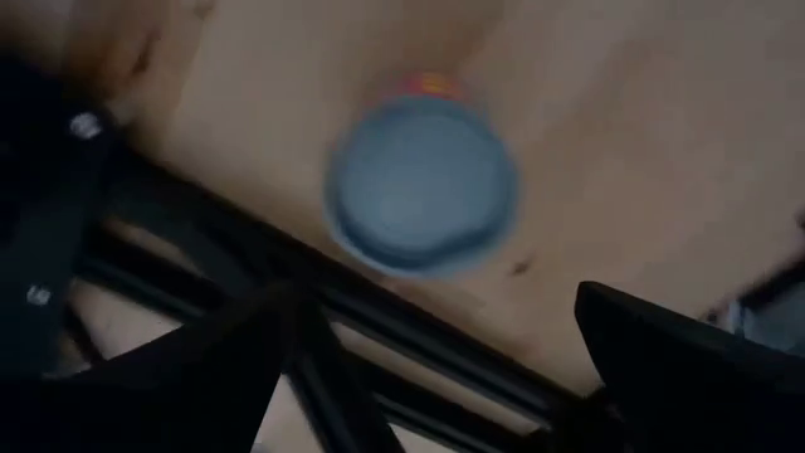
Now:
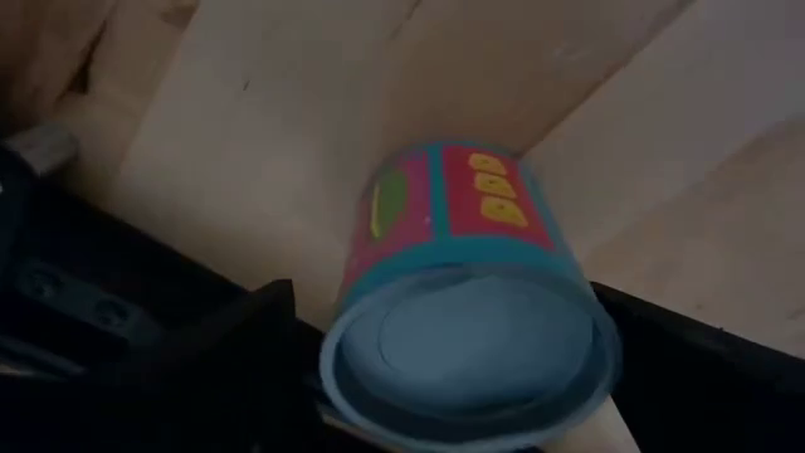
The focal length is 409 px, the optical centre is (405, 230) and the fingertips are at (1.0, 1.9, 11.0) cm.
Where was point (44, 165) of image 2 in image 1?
[122, 118]
